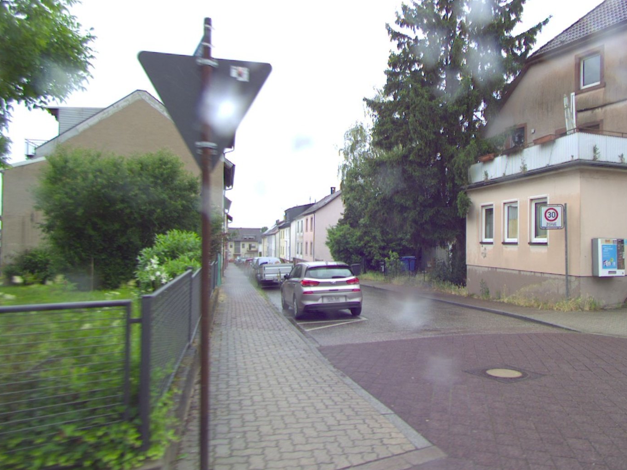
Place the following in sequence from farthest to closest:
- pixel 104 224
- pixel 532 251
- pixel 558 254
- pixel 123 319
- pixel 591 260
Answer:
pixel 104 224 > pixel 532 251 > pixel 558 254 > pixel 591 260 > pixel 123 319

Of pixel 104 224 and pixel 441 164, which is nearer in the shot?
pixel 104 224

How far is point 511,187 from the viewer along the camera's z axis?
49.5ft

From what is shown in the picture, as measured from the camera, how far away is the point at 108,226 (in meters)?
16.6

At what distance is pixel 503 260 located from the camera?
1548cm

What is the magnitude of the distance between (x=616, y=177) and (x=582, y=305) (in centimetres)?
369

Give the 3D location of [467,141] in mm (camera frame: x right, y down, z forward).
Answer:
(6755, -3931, 19256)

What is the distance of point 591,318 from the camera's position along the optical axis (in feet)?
34.2

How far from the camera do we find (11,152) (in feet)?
39.8

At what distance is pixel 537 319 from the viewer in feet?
36.5

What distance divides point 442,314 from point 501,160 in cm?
688

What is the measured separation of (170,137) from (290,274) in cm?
1604

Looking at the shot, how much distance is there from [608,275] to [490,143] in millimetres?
7896

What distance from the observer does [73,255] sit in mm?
16598

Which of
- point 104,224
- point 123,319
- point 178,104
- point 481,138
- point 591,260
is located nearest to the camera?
point 178,104

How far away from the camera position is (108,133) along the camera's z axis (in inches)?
1022

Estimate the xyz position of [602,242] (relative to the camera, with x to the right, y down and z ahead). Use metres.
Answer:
(7.96, 0.21, 11.78)

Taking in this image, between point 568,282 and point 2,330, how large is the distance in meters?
13.0

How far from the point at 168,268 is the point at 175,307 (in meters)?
0.72

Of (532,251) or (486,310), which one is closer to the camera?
(486,310)

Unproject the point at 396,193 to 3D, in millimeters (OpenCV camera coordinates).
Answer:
(3806, -1807, 20147)

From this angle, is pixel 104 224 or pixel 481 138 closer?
pixel 104 224

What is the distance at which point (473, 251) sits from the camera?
690 inches
